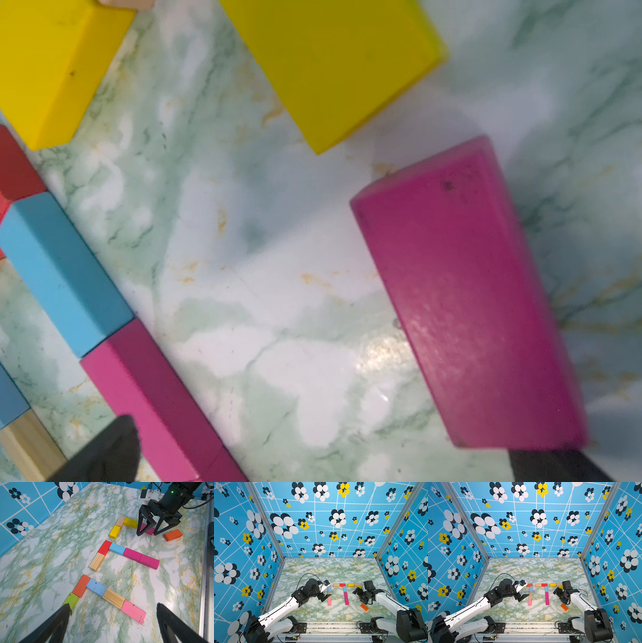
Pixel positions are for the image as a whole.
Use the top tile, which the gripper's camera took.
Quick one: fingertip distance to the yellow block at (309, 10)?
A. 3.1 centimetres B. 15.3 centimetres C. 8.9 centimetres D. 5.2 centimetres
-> C. 8.9 centimetres
